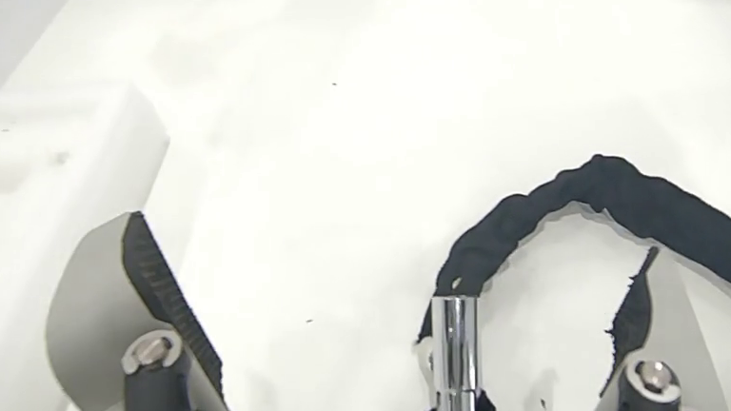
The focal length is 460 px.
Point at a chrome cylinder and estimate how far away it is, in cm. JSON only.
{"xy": [456, 314], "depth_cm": 17.2}
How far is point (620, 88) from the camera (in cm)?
30.5
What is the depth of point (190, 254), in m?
0.24
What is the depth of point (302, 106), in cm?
30.6
